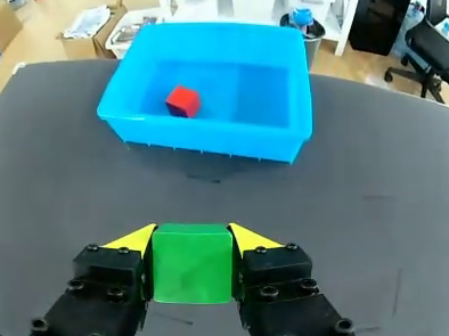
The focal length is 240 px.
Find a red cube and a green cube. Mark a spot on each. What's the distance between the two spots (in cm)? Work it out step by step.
Red cube: at (185, 103), depth ≈ 28.8 cm
Green cube: at (192, 253), depth ≈ 9.0 cm
Difference in the image plane ≈ 9.2 cm
Depth difference = 28.8 − 9.0 = 19.8 cm
Straight-line distance = √(difference in the image plane² + depth difference²) = √(9.2² + 19.8²) = 21.8 cm
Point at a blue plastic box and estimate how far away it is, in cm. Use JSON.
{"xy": [245, 68], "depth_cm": 33.8}
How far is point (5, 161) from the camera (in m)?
0.32
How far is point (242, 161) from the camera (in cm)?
27.2
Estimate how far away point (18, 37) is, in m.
2.09
